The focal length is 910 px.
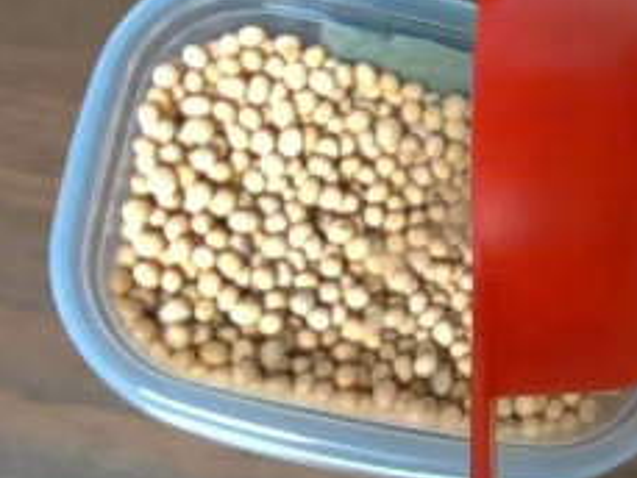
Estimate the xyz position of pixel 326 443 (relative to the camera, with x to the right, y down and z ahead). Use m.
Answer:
(0.003, 0.049, 0.217)

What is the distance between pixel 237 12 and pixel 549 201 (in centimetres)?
15.4

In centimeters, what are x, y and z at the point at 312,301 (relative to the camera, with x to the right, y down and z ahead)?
(-0.1, 1.6, 23.7)

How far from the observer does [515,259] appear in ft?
0.328

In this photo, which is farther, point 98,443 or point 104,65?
point 98,443

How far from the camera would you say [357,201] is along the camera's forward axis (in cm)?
24.2

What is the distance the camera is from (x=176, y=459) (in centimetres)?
28.1

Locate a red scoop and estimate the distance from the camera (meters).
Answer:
(588, 176), 0.099 meters

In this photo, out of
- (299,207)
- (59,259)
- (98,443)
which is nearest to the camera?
(59,259)

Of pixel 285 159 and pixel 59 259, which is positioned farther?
pixel 285 159

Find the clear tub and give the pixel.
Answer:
[90, 287]

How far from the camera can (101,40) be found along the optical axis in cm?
30.6

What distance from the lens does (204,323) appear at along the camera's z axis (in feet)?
0.761

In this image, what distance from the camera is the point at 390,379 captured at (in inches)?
9.25

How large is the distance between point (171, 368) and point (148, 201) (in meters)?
0.042

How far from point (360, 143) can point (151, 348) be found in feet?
0.246

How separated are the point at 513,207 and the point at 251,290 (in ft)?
0.468

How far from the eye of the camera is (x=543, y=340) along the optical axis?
0.103 m

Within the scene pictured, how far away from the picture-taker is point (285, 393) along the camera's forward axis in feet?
0.751
